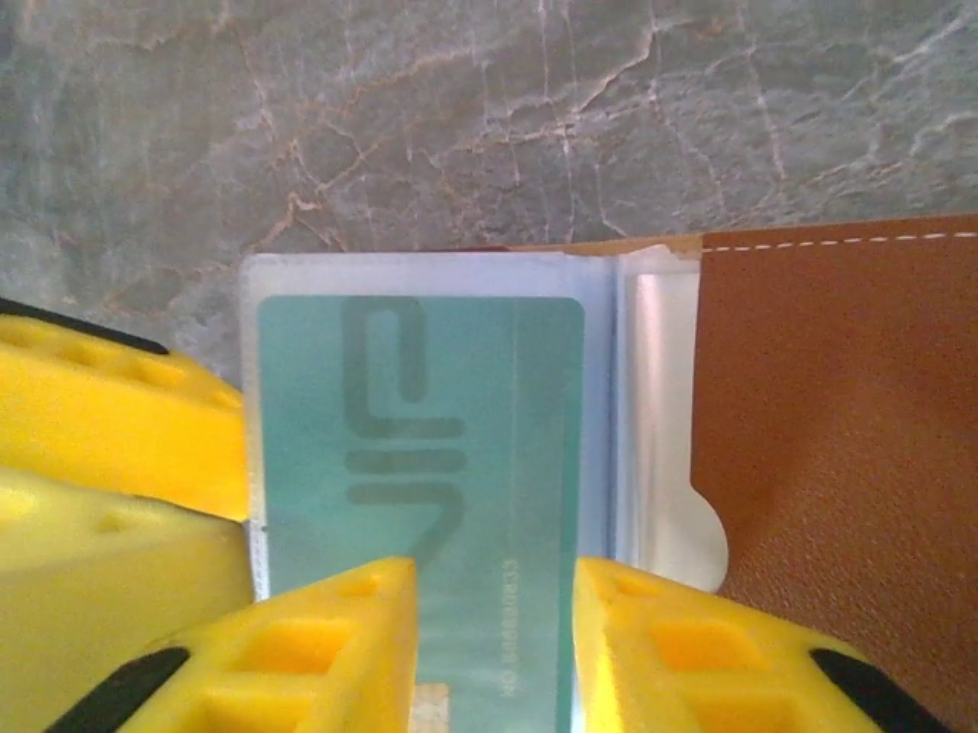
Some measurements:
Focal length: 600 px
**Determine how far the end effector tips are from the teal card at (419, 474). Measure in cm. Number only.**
2.2

